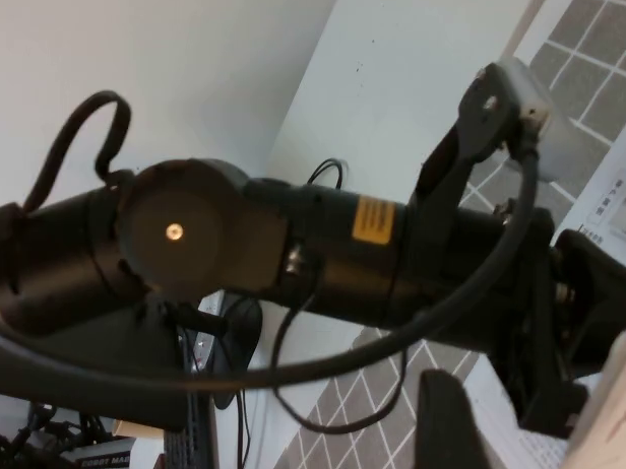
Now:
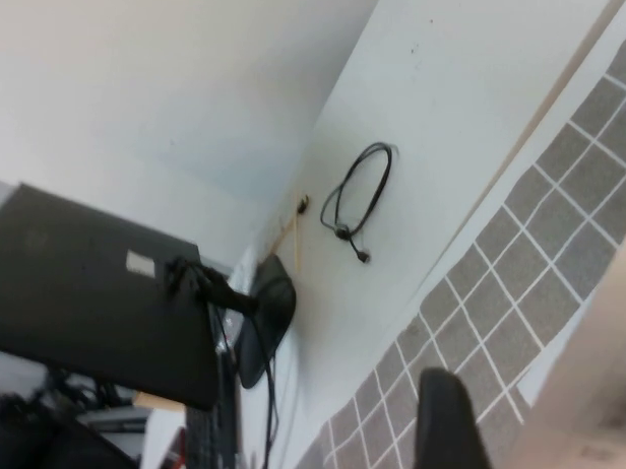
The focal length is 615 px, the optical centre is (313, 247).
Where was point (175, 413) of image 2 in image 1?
[155, 440]
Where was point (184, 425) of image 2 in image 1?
[164, 452]
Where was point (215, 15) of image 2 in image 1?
[167, 46]
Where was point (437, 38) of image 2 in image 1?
[377, 54]
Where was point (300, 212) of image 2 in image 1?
hidden
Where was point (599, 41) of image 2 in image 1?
[513, 47]
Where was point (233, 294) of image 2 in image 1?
[200, 314]
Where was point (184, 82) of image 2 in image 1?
[142, 113]
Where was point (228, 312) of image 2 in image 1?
[199, 336]
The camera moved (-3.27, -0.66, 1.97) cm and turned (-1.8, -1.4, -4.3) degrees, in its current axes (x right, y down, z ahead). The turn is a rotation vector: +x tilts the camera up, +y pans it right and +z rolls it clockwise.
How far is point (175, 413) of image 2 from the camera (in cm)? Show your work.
Match in image 1: (155, 440)
Lens distortion: small
Corrected for the turn = (155, 440) rotated by (1.8, 1.4, 4.3) degrees = (159, 406)
Disparity in x = 159 − 175 = -16 px
Pixels from centre = 159 − 313 = -154 px
Depth = (focal length × move right − pixels from centre × move ahead) / disparity = (615 × (-3.27) − (-154) × 1.97) / (-16) = (-2011.05 − (-303.38)) / (-16) = -1707.67 / (-16) = 106.7 cm
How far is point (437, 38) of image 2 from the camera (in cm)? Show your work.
Match in image 1: (377, 54)
Lens distortion: small
Corrected for the turn = (377, 54) rotated by (1.8, 1.4, 4.3) degrees = (408, 38)
Disparity in x = 408 − 437 = -29 px
Pixels from centre = 408 − 313 = 95 px
Depth = (focal length × move right − pixels from centre × move ahead) / disparity = (615 × (-3.27) − 95 × 1.97) / (-29) = (-2011.05 − 187.15) / (-29) = -2198.2 / (-29) = 75.8 cm
